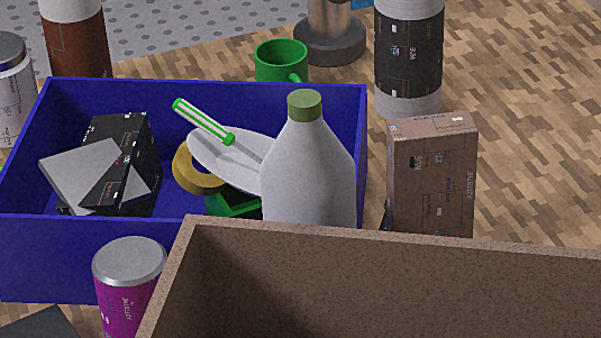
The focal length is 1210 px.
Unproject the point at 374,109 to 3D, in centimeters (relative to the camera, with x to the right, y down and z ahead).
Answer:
(9.7, -7.8, 158.7)

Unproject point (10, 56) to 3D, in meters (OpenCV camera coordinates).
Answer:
(-0.349, -0.136, 1.484)

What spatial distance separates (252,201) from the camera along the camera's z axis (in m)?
1.436

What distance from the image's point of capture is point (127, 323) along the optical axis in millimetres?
1213

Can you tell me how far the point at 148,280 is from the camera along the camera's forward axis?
1188 millimetres

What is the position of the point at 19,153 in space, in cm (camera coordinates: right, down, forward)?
(-30.8, -1.8, 135.3)

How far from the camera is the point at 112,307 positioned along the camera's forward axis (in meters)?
1.204

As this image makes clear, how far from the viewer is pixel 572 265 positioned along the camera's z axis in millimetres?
1023

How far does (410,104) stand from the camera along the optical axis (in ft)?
5.051

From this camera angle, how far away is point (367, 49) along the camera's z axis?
1.704 meters

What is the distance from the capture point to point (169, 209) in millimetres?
1436

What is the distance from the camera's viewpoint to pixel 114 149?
4.474 feet
